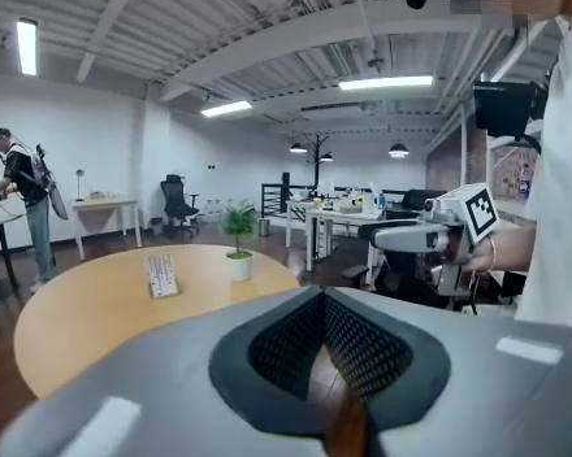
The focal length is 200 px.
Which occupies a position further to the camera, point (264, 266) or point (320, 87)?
point (320, 87)

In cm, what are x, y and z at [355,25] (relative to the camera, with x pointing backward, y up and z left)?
(-119.9, 196.4, -60.7)

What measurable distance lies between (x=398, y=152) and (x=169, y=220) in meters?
5.218

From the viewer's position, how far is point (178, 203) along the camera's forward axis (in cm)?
371.8

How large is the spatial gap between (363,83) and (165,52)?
301.9 centimetres

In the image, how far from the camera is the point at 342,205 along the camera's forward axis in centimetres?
210.6

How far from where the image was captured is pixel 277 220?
477.5 cm

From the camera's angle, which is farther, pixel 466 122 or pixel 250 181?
pixel 250 181

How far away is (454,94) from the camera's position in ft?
6.207

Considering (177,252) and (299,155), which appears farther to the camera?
(299,155)

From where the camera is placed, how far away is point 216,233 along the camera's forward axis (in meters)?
4.010

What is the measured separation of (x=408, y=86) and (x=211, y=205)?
5003mm

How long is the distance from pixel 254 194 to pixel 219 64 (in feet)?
10.904

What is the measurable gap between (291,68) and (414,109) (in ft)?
9.084

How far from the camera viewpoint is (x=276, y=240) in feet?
11.804

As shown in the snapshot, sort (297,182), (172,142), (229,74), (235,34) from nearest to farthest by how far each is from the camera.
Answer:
(235,34), (229,74), (172,142), (297,182)

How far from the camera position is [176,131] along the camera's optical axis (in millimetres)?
3716

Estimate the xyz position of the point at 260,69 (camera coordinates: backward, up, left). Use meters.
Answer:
(-2.656, 2.632, 0.527)

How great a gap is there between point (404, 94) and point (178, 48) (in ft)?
12.413

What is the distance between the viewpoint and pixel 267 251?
10.445 feet

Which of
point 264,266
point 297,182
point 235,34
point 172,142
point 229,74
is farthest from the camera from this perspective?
point 297,182

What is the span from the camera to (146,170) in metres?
3.365

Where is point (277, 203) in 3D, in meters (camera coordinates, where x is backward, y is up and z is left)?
(-5.000, 0.640, 0.223)
